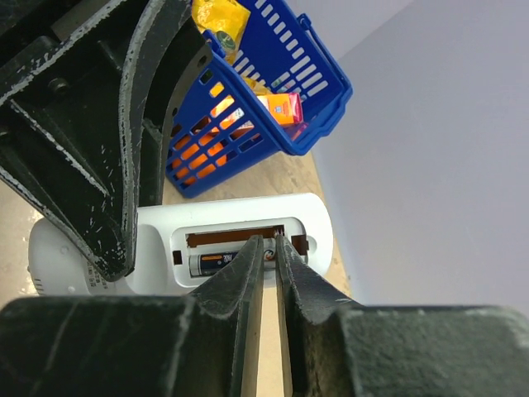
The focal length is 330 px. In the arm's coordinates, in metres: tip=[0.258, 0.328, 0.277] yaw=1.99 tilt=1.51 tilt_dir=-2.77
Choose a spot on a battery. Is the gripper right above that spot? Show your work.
Battery: at (199, 265)
Spot straight below the gripper: (268, 242)
Offset right in the picture ≈ -0.021 m
Offset up in the picture ≈ -0.009 m
Picture right, in the arm's axes = (cos(yaw), sin(yaw)) = (cos(1.99), sin(1.99)) = (-0.407, 0.913)
Picture up, in the arm's axes = (-sin(yaw), cos(yaw)) = (-0.913, -0.407)
Move = offset right × picture right + offset up × picture up = -0.021 × (-0.407, 0.913) + (-0.009) × (-0.913, -0.407) = (0.017, -0.016) m
Goal = tip + move = (0.258, 0.328) + (0.017, -0.016) = (0.275, 0.312) m
Length of the move = √(0.017² + (-0.016)²) = 0.023 m
Lined up (within 0.02 m)? 0.023 ≥ 0.02, so no
